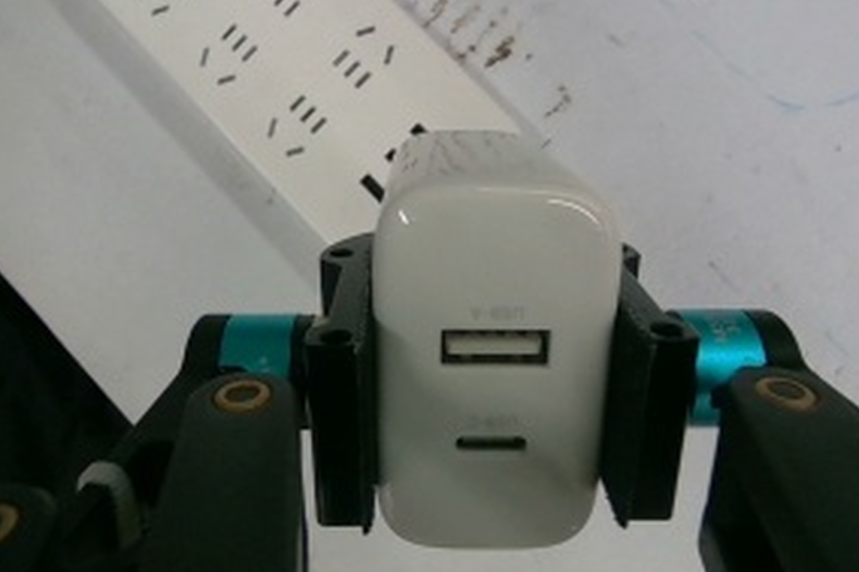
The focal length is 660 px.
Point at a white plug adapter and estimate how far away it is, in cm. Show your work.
Pixel: (497, 240)
Edges: (379, 340), (609, 340)
Size in pixels = 609 − 379 = 230 px
Physical size ≈ 3.1 cm
Depth = focal length × physical size / size in pixels = 660 × 3.1 / 230 = 8.9 cm
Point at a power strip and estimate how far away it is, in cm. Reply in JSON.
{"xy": [270, 25], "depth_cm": 26.6}
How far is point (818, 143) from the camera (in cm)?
26.4
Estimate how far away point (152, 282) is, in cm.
30.3
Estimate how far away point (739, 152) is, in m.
0.268
